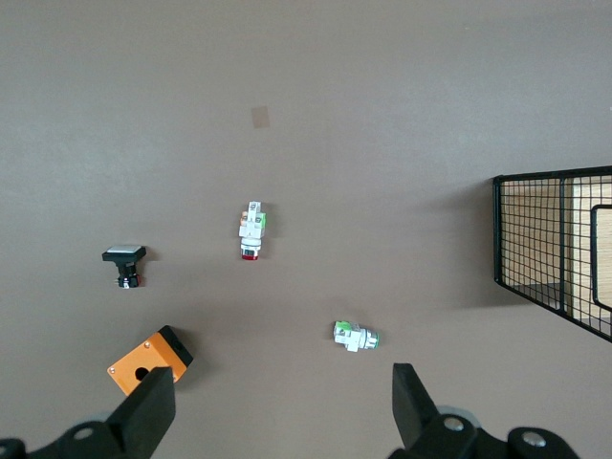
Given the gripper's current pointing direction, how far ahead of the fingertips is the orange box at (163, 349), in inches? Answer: 13.8in
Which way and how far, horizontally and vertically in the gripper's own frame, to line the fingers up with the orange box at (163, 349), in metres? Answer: Left: 0.198m; down: 0.134m
